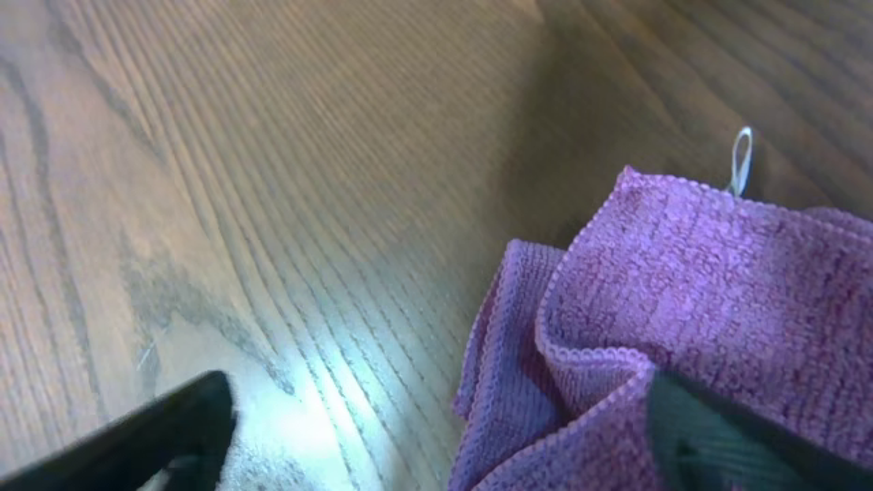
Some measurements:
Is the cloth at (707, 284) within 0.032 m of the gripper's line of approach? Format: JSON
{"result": false}
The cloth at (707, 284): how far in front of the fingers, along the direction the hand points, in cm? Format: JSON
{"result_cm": 2.4}
